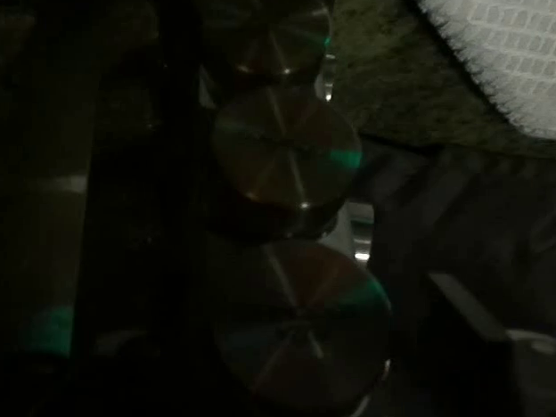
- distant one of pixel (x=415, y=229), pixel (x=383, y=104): pixel (x=415, y=229)
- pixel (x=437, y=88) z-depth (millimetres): 502
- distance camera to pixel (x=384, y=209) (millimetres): 591
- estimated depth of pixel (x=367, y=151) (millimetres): 528
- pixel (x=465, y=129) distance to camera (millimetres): 535
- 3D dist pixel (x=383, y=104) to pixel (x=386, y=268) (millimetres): 186
